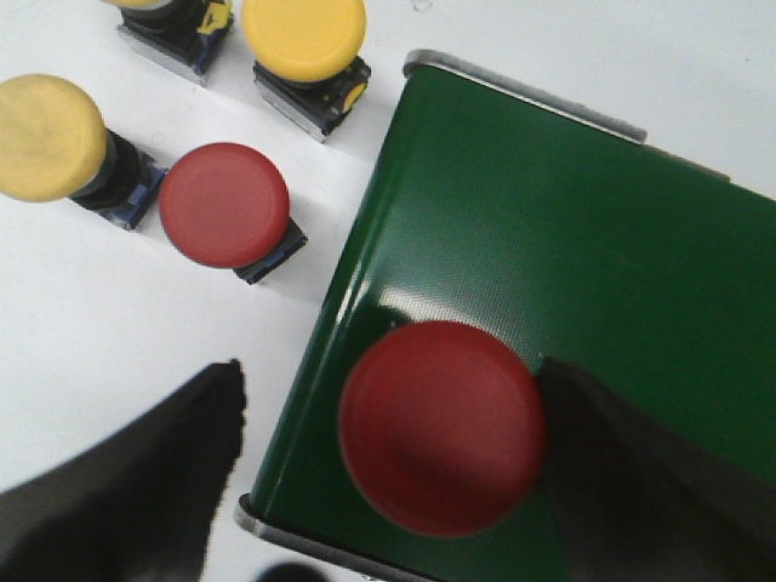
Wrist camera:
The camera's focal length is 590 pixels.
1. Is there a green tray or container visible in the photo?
Yes, there is.
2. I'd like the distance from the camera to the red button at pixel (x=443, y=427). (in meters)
about 0.104 m
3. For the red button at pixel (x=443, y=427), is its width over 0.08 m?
no
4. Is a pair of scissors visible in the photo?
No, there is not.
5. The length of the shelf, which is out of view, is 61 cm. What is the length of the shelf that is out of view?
The shelf is 61 cm long.
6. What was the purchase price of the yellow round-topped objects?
The photo does not show what the yellow round-topped objects cost, so their price cannot be determined.
